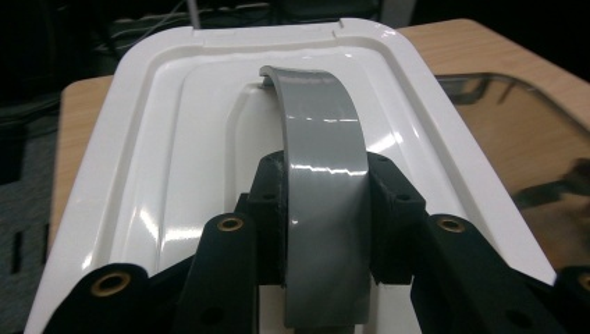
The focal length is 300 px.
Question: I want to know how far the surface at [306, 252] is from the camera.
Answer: 8.8 centimetres.

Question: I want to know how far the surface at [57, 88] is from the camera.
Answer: 127.0 centimetres.

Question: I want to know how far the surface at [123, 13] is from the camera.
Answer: 166.3 centimetres.

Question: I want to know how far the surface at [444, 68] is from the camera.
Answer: 51.4 centimetres.

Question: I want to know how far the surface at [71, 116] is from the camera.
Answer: 39.9 centimetres.

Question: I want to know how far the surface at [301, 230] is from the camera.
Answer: 8.9 centimetres.

